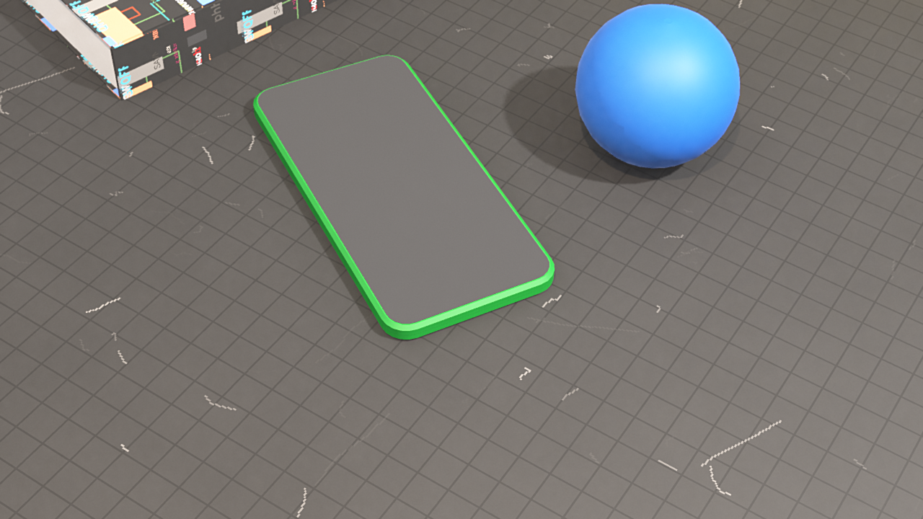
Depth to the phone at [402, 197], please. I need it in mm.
~572mm
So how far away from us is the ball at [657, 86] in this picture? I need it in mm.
~552mm
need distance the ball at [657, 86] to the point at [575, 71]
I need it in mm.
~95mm
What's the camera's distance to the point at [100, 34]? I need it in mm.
~602mm
